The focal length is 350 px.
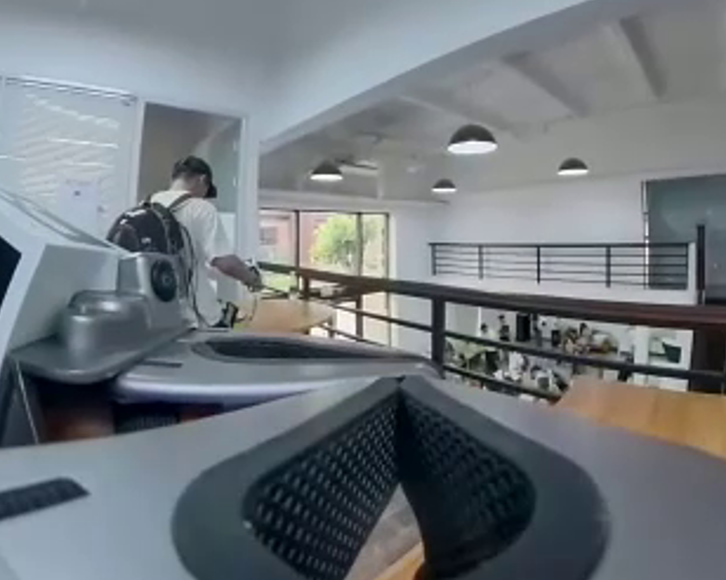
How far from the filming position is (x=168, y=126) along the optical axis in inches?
106.88

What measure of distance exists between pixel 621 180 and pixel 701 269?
2.15 m

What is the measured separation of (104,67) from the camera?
213.5 centimetres

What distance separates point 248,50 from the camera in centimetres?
275.4

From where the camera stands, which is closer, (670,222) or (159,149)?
(159,149)

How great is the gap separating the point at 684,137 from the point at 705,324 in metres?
5.87

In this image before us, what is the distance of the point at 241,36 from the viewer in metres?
2.69

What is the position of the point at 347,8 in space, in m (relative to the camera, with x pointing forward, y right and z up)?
(1.978, -0.155, 1.912)

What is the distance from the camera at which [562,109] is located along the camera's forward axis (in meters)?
4.98

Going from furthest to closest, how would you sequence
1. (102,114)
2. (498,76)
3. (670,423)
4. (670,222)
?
(670,222) > (498,76) > (102,114) > (670,423)

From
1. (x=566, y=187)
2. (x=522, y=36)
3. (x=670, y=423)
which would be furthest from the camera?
(x=566, y=187)

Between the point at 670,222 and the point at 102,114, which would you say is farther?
the point at 670,222

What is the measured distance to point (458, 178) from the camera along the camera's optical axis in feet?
24.65

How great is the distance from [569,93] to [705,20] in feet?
7.88

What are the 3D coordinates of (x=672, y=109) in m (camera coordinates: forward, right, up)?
(4.101, 5.146, 2.759)

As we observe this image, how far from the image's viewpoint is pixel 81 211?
7.421 feet

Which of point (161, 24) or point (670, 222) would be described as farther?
point (670, 222)

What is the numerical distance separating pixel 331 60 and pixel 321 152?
4096mm

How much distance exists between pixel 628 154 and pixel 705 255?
7.452 feet

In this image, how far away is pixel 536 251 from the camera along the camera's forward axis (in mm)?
6740

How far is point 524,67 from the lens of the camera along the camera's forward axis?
3.89 m

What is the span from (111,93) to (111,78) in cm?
11.7

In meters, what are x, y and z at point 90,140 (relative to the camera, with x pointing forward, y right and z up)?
(2.215, -2.080, 1.001)
